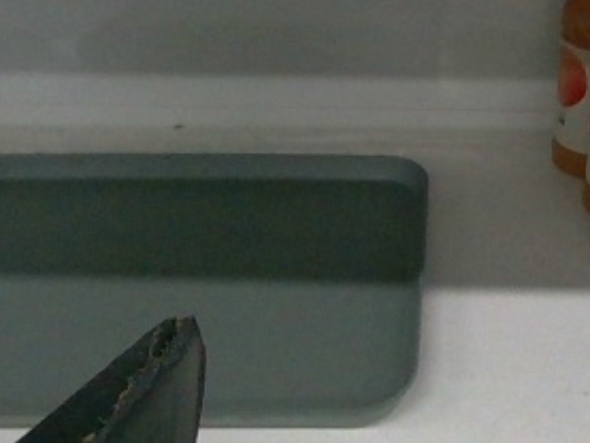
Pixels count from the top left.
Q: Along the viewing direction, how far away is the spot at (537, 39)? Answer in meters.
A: Approx. 0.614 metres
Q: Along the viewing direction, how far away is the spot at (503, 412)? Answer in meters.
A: Approx. 0.428 metres
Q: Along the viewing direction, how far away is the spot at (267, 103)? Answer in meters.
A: Approx. 0.687 metres
